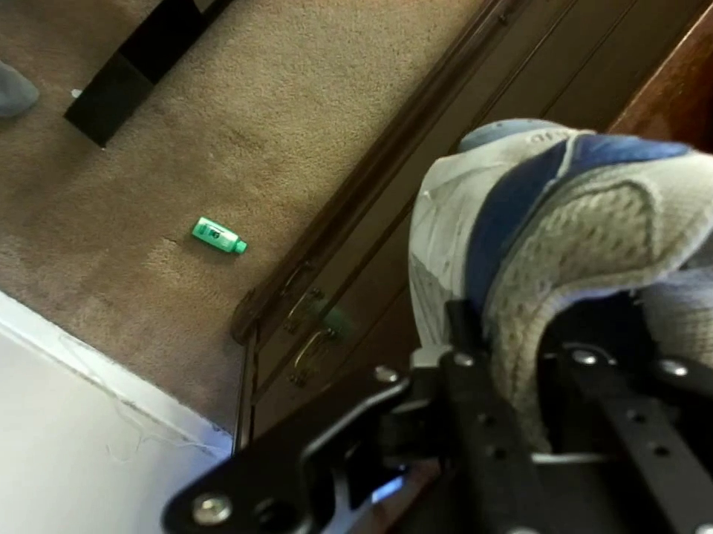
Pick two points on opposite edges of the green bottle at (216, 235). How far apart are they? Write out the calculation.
Real size ≈ 10.3 cm
Endpoints: (194, 224), (245, 250)
Apparent size = √((245 - 194)² + (250 - 224)²) = 57 px
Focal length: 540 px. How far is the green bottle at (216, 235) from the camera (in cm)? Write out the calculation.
Distance = focal length · real size / apparent size = 540 · 10.3 / 57 = 97.6 cm
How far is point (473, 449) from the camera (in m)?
0.09
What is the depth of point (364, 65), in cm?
103.9
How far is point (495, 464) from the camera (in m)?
0.09
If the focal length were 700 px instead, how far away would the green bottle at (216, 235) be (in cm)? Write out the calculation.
Distance = focal length · real size / apparent size = 700 · 10.3 / 57 = 126.5 cm
